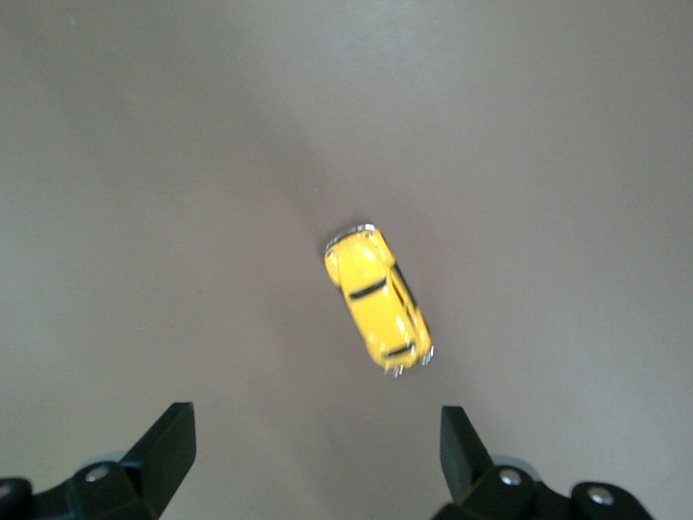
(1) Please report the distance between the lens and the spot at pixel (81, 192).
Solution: 334mm
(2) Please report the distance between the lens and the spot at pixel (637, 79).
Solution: 273mm
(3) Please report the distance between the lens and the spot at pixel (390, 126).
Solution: 298mm
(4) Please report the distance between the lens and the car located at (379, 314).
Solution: 286mm
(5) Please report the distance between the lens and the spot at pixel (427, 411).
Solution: 332mm
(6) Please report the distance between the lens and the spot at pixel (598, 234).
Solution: 293mm
